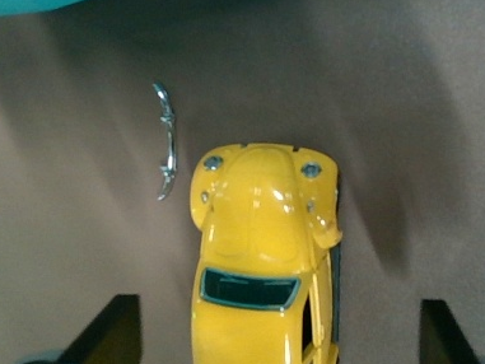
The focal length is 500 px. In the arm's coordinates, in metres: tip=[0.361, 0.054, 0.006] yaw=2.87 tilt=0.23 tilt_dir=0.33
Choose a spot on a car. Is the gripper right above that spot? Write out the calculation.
Car: pixel (262, 294)
Going straight down, the gripper lands at: (281, 328)
Gap right in the image: about -0.002 m
Gap up in the image: about 0.020 m
Image right, in the arm's axes = (cos(yaw), sin(yaw)) = (cos(2.87), sin(2.87)) = (-0.963, 0.268)
Image up, in the arm's axes = (-sin(yaw), cos(yaw)) = (-0.268, -0.963)
Move = gap right * image right + gap up * image up = -0.002 * (-0.963, 0.268) + 0.020 * (-0.268, -0.963) = (-0.003, -0.020) m
Goal = tip + move = (0.361, 0.054) + (-0.003, -0.020) = (0.358, 0.034) m
Length of the move = sqrt((-0.003)^2 + (-0.020)^2) = 0.02022 m
Lined up (within 0.02 m)? 0.02022 >= 0.02, so no
